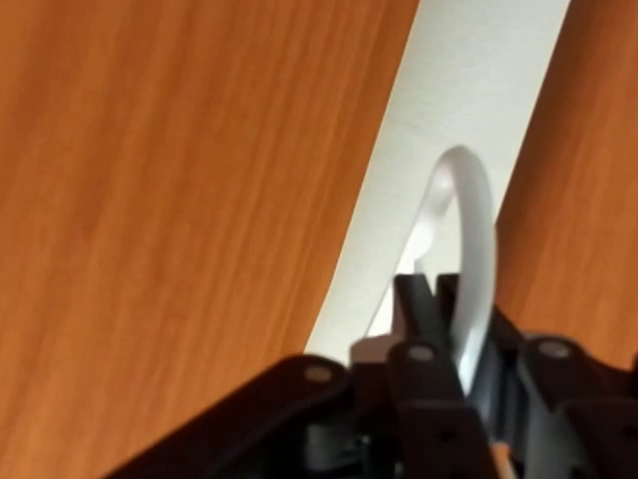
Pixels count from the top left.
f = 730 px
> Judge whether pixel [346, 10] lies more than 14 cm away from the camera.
Yes.
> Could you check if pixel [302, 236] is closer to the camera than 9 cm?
No.
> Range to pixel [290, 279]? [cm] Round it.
Estimated at 23 cm.
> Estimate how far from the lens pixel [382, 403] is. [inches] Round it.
It's 5 in away.
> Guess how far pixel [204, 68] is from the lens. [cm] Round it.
22 cm, roughly.
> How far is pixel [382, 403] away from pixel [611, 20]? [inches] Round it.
I'd say 7 in.
